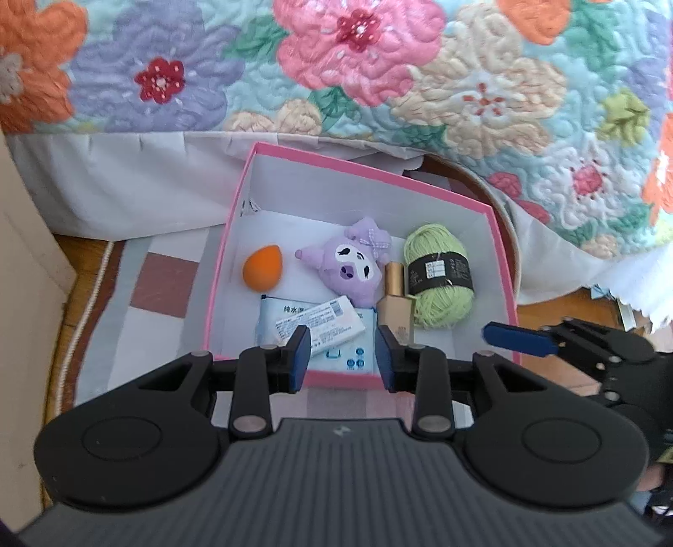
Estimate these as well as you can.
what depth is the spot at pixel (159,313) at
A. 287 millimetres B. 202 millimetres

A

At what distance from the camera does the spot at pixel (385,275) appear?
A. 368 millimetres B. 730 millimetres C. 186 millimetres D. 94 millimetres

A

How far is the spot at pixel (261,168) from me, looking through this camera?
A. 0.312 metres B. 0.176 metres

A

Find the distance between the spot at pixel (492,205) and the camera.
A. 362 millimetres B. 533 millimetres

A

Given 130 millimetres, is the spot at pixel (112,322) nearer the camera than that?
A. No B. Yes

A

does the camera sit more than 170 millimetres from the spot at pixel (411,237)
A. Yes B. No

A

